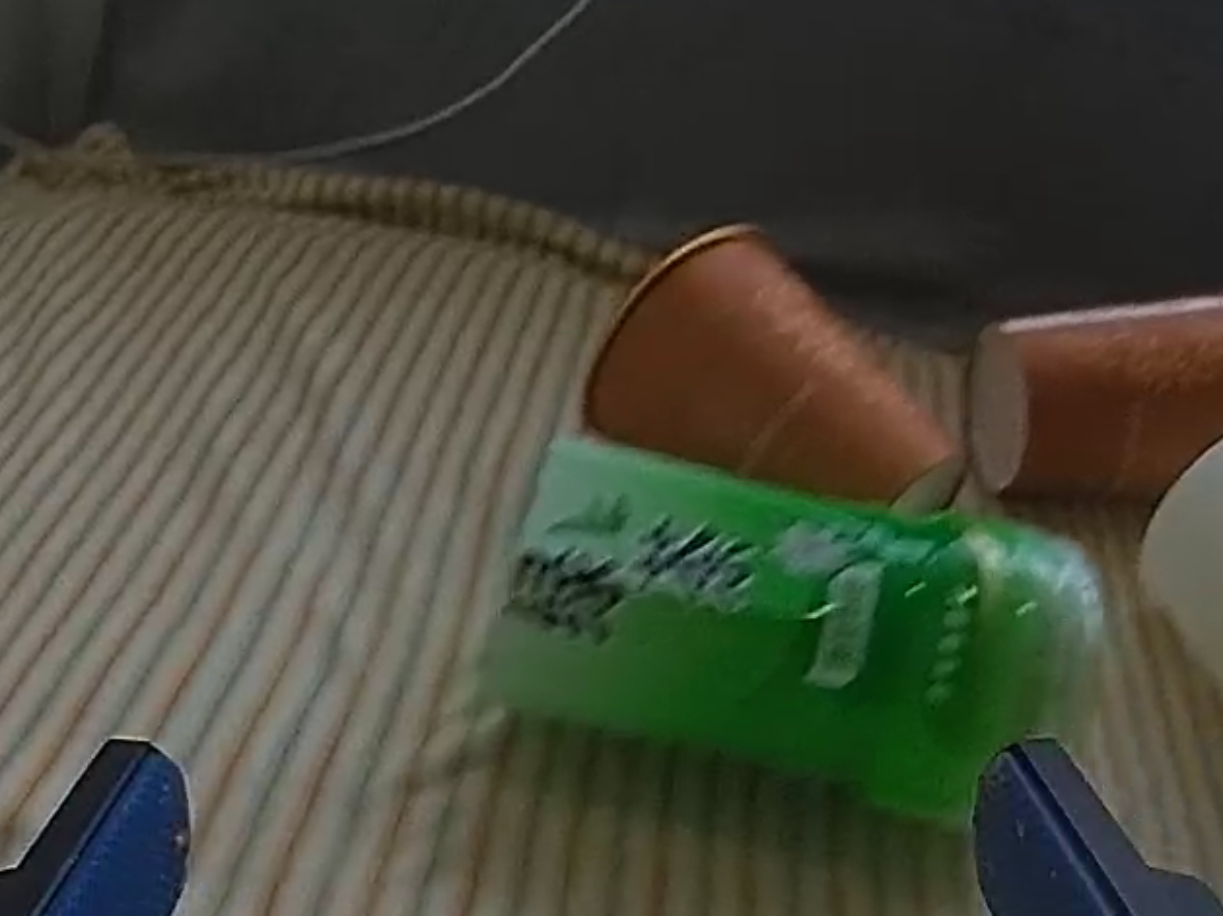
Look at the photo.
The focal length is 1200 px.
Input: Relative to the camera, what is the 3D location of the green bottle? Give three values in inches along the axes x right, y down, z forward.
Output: (2.0, 1.6, 8.6)
